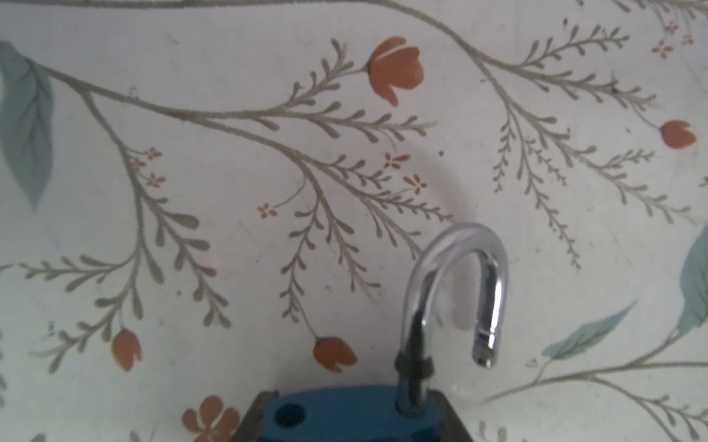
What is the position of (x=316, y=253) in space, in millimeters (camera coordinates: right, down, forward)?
(-11, 8, 97)

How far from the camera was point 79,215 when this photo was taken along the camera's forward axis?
0.094 meters

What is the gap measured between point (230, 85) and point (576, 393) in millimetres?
126

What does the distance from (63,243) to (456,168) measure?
4.26 inches

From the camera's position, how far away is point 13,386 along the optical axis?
9.6 cm

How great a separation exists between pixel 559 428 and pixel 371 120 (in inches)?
3.87

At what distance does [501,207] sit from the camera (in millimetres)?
97

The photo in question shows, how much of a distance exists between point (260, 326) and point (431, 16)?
0.092 metres

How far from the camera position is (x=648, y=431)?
0.104m

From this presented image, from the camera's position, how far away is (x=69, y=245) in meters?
0.094

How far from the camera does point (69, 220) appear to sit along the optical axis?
94 millimetres

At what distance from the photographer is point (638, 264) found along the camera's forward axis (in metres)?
0.100

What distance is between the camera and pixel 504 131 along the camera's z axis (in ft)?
0.315

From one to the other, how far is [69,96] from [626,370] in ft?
0.556

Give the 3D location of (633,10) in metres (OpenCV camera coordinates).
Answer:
(0.076, -0.054, 0.095)

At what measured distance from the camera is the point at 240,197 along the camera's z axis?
0.095m

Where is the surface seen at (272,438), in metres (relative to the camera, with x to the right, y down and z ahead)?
(-0.017, 0.043, 0.075)
